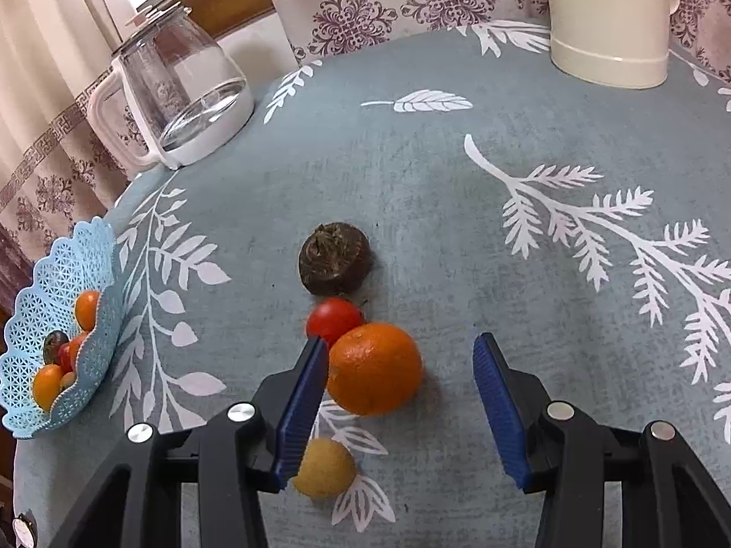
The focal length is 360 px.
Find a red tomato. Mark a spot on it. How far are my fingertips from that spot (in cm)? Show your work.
Where the fingertips would meet: at (403, 349), depth: about 12.9 cm
Red tomato: at (334, 317), depth: about 15.9 cm
Forward = object depth - fingertip depth = 15.9 - 12.9 = 3.0 cm
Right of the fingertips: about -3.1 cm
Down from the fingertips: about -0.6 cm
Total distance = sqrt(forward^2 + right^2 + down^2) = sqrt(3.0^2 + (-3.1)^2 + (-0.6)^2) = 4.4 cm
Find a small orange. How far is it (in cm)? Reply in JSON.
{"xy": [376, 370], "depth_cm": 12.9}
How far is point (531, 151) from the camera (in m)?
0.221
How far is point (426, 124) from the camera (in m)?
0.270
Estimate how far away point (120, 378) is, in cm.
19.6
